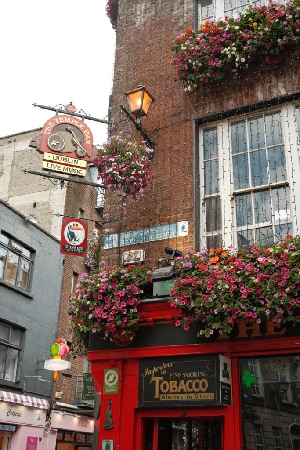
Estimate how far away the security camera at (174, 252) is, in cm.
842.2
